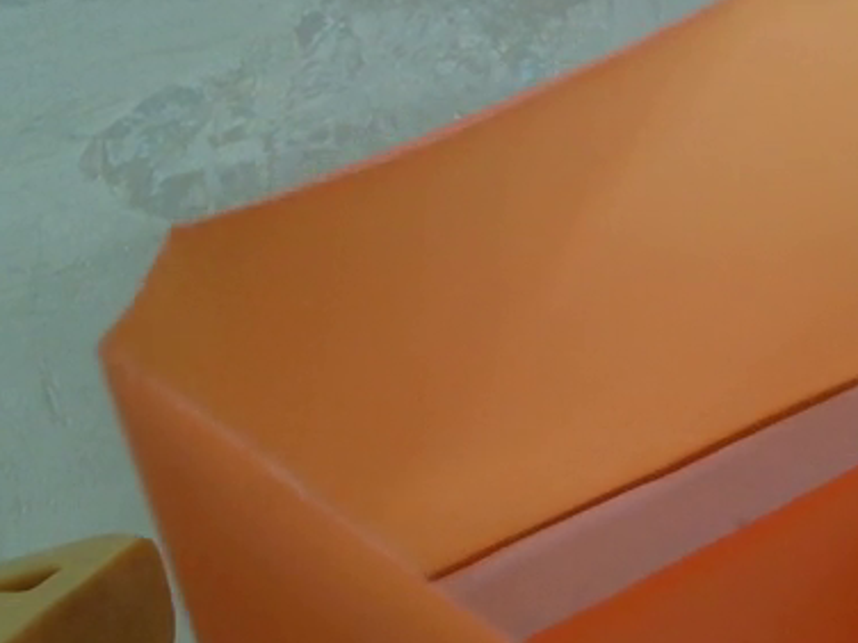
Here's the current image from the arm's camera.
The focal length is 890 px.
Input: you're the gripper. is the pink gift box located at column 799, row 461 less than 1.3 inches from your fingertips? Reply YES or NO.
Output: NO.
